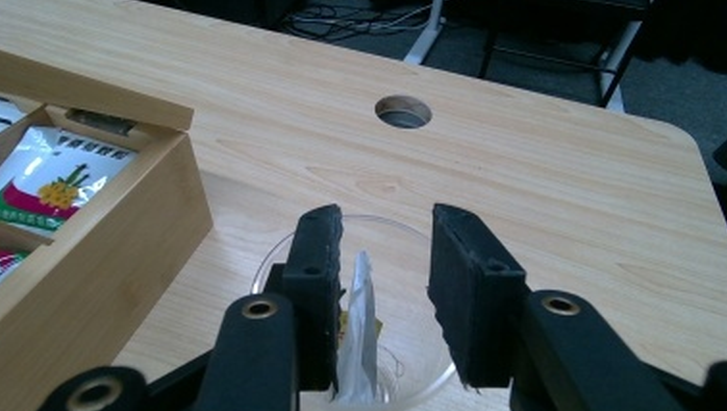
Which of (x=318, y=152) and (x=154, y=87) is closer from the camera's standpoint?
(x=318, y=152)

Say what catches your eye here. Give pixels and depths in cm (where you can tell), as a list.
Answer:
- desk [539,152]: 34.4 cm
- tea bag [358,325]
- glass cup [416,373]

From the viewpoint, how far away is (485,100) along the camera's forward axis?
1.280 ft

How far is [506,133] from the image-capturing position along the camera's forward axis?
0.358m

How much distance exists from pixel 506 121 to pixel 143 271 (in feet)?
1.004

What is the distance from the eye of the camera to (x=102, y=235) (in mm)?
171

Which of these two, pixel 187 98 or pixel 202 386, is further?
pixel 187 98

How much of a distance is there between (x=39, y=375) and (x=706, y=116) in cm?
221.2

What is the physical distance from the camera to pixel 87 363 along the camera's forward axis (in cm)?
18.3

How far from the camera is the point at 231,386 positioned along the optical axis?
0.051 meters

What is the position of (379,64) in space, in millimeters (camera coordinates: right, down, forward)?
(16, -141, 419)

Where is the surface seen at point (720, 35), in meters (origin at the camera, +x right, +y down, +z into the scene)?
(1.581, -0.756, 1.900)

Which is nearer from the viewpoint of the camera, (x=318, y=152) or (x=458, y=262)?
(x=458, y=262)

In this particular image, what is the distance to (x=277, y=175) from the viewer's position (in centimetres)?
29.9

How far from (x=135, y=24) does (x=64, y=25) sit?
0.068m

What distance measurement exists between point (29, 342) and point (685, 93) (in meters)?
2.319

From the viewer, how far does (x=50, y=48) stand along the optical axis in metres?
0.386

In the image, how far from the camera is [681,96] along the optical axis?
1801mm
